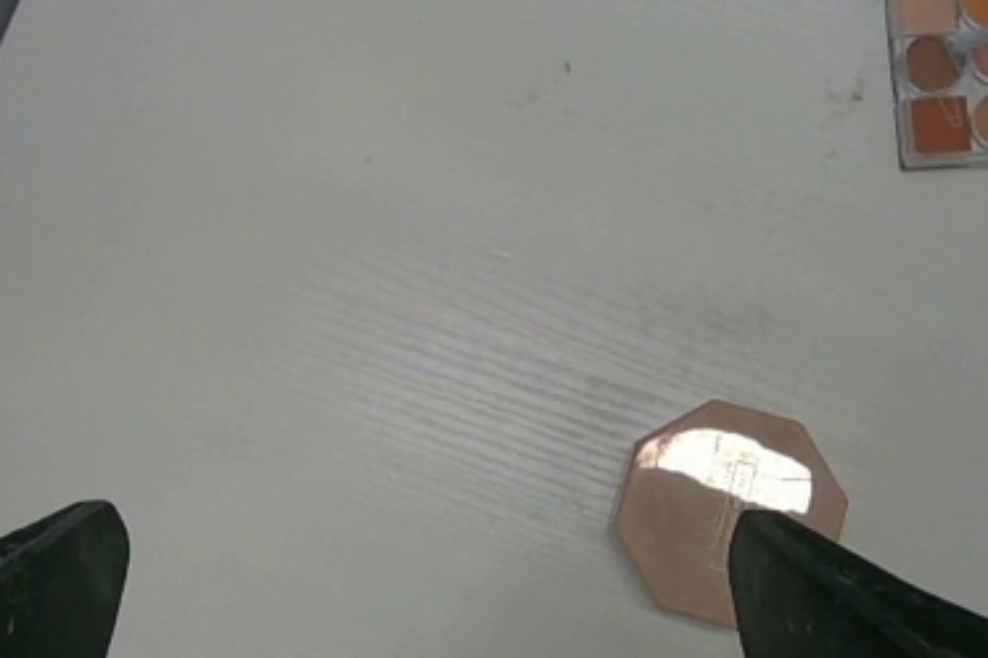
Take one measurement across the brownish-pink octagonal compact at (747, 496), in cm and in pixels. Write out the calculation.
True size ~ 6.1 cm
Edges: (636, 563), (819, 453)
Apparent size = sqrt((819 - 636)**2 + (563 - 453)**2) = 214 px
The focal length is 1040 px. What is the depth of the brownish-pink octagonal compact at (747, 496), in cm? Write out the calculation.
Depth = focal length * true size / apparent size = 1040 * 6.1 / 214 = 29.6 cm
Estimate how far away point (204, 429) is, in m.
0.340
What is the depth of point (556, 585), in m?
0.324
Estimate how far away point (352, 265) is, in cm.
34.2
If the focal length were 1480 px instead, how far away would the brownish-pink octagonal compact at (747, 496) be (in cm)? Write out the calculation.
Depth = focal length * true size / apparent size = 1480 * 6.1 / 214 = 42.2 cm
